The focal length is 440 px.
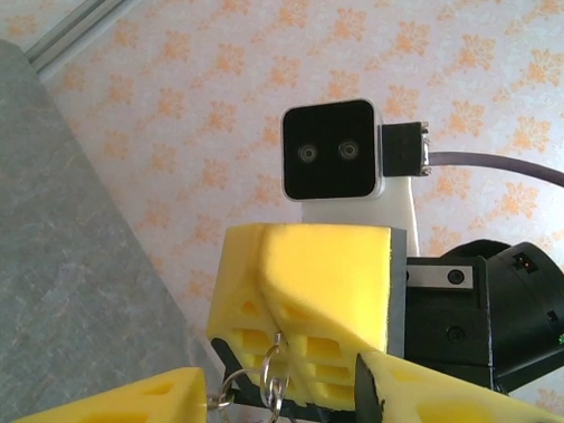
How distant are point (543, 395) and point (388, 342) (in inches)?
26.69

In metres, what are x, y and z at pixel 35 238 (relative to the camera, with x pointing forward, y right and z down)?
(0.508, -0.290, 0.032)

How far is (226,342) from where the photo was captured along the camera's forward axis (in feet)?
0.390

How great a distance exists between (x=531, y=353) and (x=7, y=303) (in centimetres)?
44.6

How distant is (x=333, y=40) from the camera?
674 millimetres

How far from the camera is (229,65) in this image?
2.323 feet

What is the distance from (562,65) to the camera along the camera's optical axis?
61.2cm

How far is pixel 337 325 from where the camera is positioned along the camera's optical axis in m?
0.100

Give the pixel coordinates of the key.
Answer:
(221,400)

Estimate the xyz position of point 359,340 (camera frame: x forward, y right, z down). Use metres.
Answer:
(0.101, 0.018, 0.030)

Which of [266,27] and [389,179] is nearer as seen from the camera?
[389,179]

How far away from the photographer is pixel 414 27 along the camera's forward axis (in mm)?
649

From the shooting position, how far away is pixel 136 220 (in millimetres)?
755

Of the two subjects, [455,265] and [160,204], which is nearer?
[455,265]

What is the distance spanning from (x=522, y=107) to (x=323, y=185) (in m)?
0.559

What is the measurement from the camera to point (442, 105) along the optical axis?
2.122 ft

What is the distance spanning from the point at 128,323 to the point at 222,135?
1.066ft

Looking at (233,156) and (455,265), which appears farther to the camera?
(233,156)
